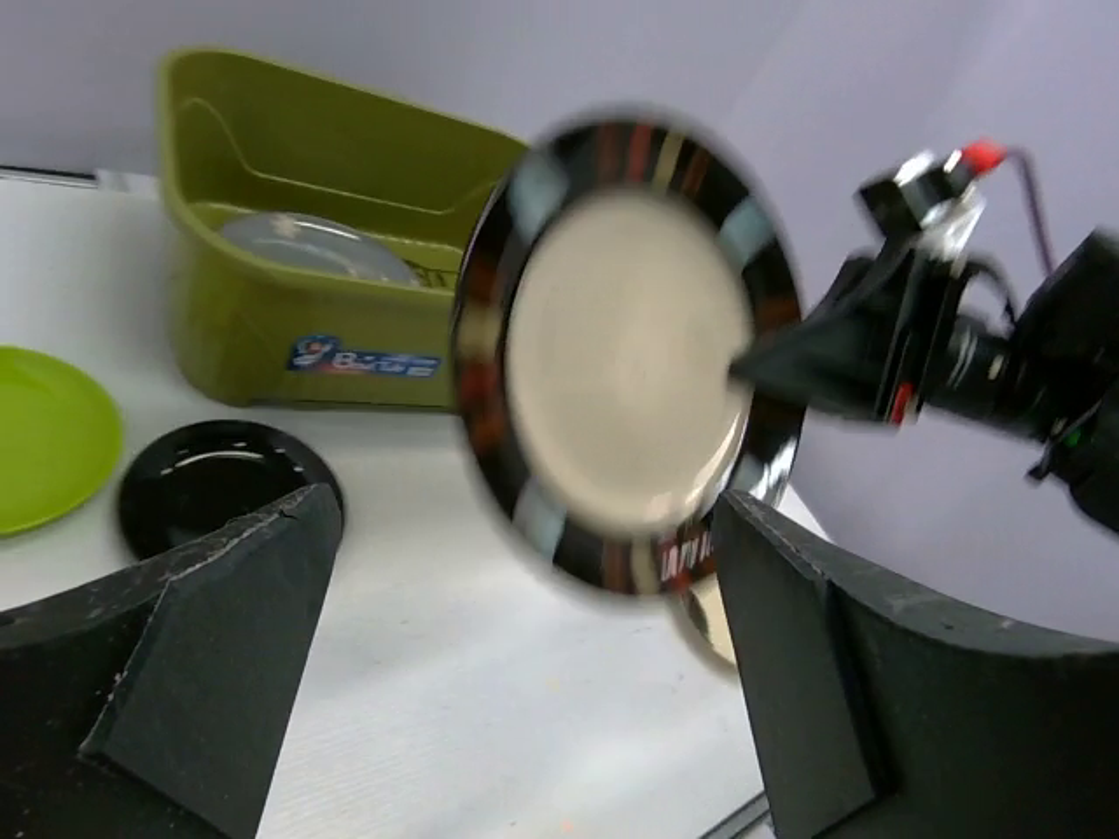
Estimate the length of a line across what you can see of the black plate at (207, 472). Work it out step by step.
Real size ~ 14.0 cm
Edge pixels: (117, 505), (317, 454)
Size in pixels = sqrt((317 - 117)**2 + (505 - 454)**2) = 206 px
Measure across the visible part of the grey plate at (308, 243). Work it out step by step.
Real size ~ 16.4 cm
Edge pixels: (223, 228), (399, 259)
Size in pixels = sqrt((399 - 223)**2 + (259 - 228)**2) = 179 px
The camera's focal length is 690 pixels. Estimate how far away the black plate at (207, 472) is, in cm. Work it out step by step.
Depth = focal length * real size / size in pixels = 690 * 14.0 / 206 = 46.9 cm
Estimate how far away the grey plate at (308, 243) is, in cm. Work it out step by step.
Depth = focal length * real size / size in pixels = 690 * 16.4 / 179 = 63.2 cm
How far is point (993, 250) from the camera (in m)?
0.720
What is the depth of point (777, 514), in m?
0.123
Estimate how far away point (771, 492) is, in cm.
35.9
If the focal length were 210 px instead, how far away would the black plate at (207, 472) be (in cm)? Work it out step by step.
Depth = focal length * real size / size in pixels = 210 * 14.0 / 206 = 14.3 cm
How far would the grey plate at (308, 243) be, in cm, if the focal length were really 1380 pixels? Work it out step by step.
Depth = focal length * real size / size in pixels = 1380 * 16.4 / 179 = 126.4 cm
